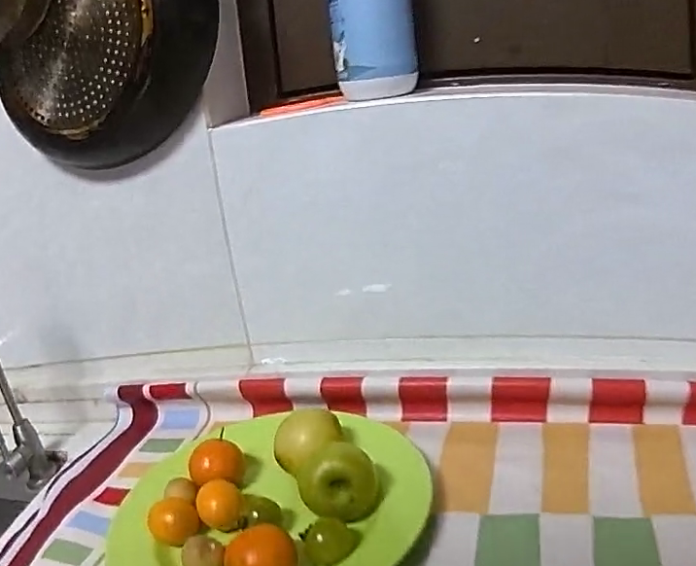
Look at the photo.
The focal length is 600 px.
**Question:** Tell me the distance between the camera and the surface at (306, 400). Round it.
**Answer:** Somewhere near 0.49 m.

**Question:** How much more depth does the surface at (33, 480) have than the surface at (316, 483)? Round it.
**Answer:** Approximately 0.17 m.

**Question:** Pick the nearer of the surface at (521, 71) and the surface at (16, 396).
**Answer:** The surface at (521, 71), it seems.

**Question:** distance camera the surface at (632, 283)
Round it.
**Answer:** The camera is 0.40 m from the surface at (632, 283).

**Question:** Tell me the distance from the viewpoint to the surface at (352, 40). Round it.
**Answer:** 0.42 m, roughly.

